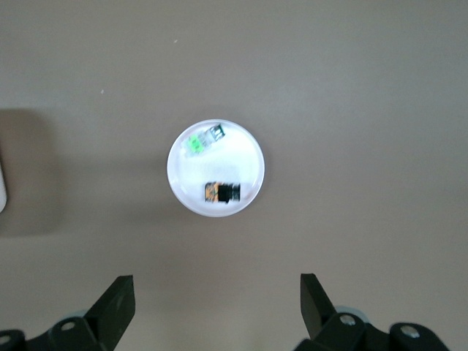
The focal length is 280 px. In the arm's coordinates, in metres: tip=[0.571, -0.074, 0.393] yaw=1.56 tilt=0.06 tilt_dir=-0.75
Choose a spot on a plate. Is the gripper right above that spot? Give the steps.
Plate: pixel (232, 160)
Going straight down, the gripper lands at: (236, 174)
Error right in the image ~ -0.006 m
Error up in the image ~ 0.027 m
Image right, in the arm's axes = (cos(yaw), sin(yaw)) = (cos(1.56), sin(1.56)) = (0.011, 1.000)
Image up, in the arm's axes = (-sin(yaw), cos(yaw)) = (-1.000, 0.011)
Move = error right * image right + error up * image up = -0.006 * (0.011, 1.000) + 0.027 * (-1.000, 0.011) = (-0.027, -0.006) m
New position = tip + move = (0.571, -0.074) + (-0.027, -0.006) = (0.544, -0.080) m
Distance to move = sqrt((-0.027)**2 + (-0.006)**2) = 0.028 m
Lined up (within 0.02 m)? 0.028 >= 0.02, so no
